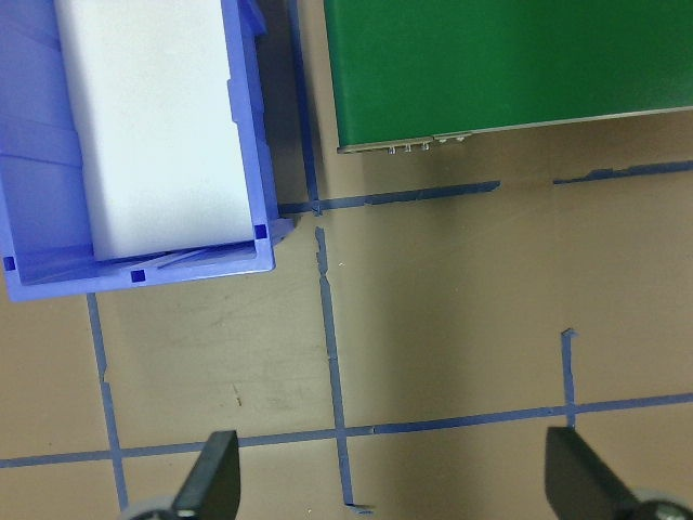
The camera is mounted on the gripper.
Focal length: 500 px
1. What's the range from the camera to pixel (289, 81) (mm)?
approximately 491 mm
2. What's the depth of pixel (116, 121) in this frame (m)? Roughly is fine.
approximately 0.48 m
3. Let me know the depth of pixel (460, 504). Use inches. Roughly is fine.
approximately 21 in
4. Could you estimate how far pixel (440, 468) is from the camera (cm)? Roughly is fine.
approximately 54 cm
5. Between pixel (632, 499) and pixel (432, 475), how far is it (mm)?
approximately 470 mm
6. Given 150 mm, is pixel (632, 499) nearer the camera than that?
yes
